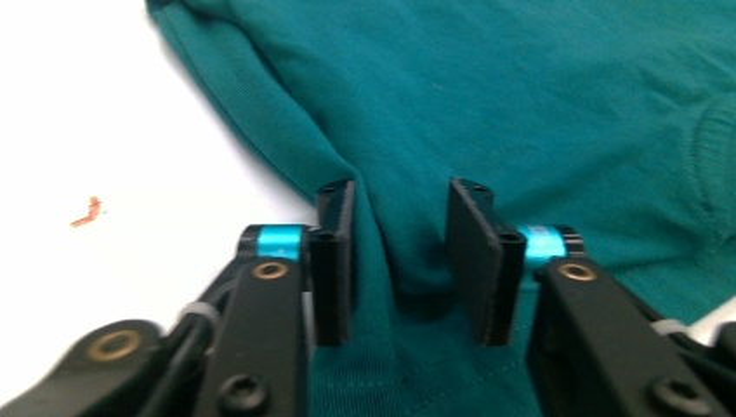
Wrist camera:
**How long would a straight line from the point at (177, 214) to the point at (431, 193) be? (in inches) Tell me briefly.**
Looks like 3.0 inches.

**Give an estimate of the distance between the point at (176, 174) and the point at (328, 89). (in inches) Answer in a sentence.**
The distance is about 2.2 inches.

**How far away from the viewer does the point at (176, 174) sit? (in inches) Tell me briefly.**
4.8 inches, roughly.

